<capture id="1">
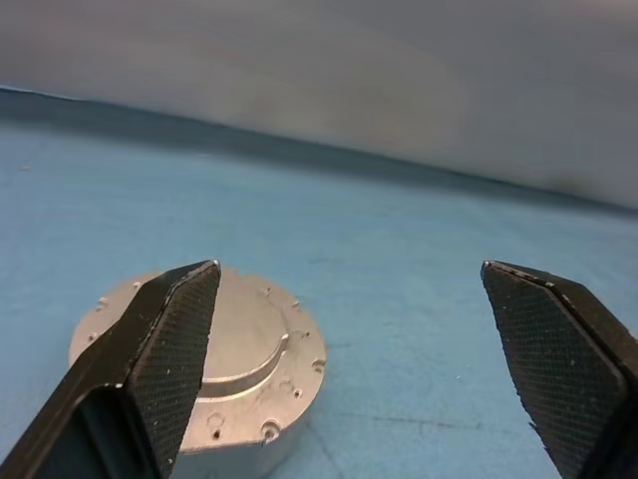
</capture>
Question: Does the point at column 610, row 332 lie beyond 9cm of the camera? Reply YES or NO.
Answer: NO

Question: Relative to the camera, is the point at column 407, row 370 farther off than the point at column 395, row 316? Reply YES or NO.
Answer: NO

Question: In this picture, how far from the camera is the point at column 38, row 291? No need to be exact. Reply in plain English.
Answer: The point at column 38, row 291 sits 26cm from the camera.

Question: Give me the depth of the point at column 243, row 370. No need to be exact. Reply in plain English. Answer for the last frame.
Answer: The depth of the point at column 243, row 370 is 16cm.

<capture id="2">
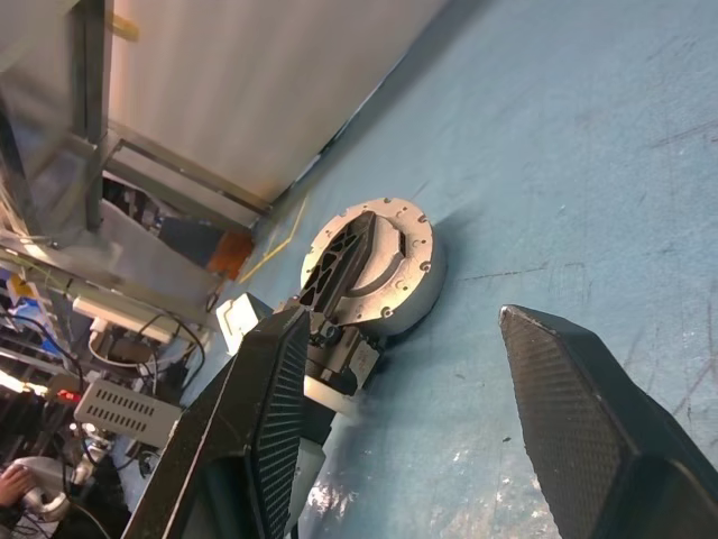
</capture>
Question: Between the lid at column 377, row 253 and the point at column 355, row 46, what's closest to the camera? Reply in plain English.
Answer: Looking at the lid at column 377, row 253 and the point at column 355, row 46, what sits nearer the lens is the lid at column 377, row 253.

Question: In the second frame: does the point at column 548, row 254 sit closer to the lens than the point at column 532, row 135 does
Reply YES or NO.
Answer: YES

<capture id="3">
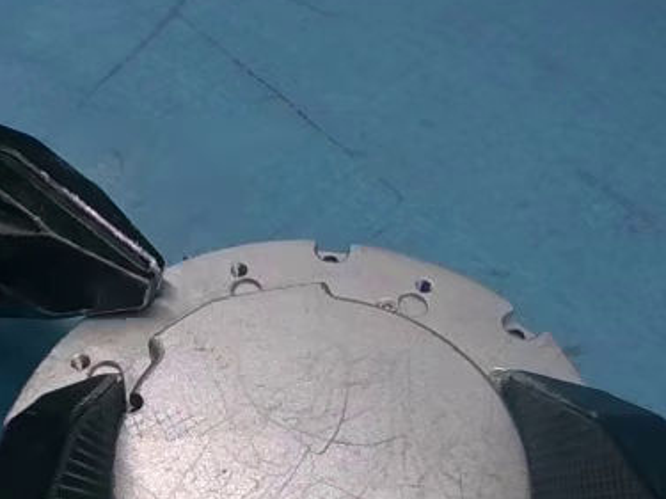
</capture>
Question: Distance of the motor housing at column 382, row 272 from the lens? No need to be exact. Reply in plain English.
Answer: In this image, the depth of the motor housing at column 382, row 272 is roughly 12cm.

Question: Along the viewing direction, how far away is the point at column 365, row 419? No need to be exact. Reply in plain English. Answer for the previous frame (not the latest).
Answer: The estimated depth of the point at column 365, row 419 from the camera is 28cm.

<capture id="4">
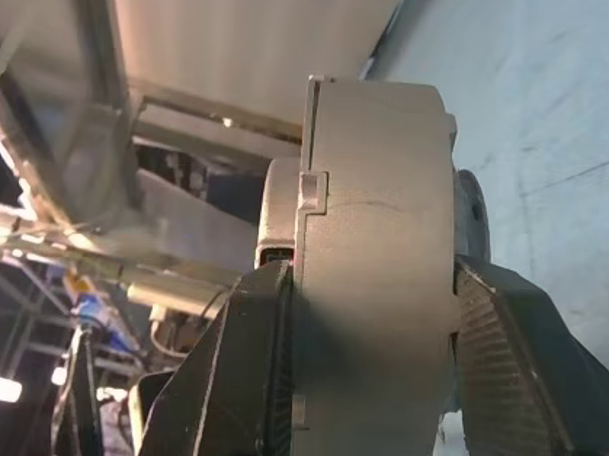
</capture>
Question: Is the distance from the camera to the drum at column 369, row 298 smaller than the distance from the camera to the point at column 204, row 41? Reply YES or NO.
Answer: YES

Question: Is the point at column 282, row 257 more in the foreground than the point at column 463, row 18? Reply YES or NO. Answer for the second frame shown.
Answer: NO

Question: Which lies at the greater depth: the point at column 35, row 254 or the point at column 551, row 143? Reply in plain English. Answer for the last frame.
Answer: Given the point at column 35, row 254 and the point at column 551, row 143, the farther one from the lens is the point at column 35, row 254.

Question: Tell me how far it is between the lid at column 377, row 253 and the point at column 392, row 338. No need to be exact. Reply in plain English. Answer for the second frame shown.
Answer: The actual distance between the lid at column 377, row 253 and the point at column 392, row 338 is close to 6cm.

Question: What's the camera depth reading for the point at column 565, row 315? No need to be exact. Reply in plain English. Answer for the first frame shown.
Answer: The distance from the camera to the point at column 565, row 315 is 7cm.

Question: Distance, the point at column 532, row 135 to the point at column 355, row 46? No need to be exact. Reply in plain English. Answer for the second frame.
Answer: The point at column 532, row 135 and the point at column 355, row 46 sit about 47cm from each other.

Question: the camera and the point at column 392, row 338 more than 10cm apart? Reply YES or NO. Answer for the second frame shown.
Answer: YES

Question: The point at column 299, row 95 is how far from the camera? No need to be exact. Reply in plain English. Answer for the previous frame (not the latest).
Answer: The point at column 299, row 95 appears at a camera distance of 21cm.

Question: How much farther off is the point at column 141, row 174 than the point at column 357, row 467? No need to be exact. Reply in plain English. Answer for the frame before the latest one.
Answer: Along the optical axis, the point at column 141, row 174 is offset behind the point at column 357, row 467 by 9cm.

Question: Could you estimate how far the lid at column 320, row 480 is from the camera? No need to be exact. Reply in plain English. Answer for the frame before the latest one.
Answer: Relative to the camera, the lid at column 320, row 480 sits at a depth of 9cm.

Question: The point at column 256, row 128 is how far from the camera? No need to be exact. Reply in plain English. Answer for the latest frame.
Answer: The camera is separated from the point at column 256, row 128 by 108cm.

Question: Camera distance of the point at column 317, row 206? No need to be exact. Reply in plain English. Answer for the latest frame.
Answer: The camera is separated from the point at column 317, row 206 by 9cm.

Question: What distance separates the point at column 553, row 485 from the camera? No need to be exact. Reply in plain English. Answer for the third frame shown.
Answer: Looking through the camera, the point at column 553, row 485 is about 9cm away.

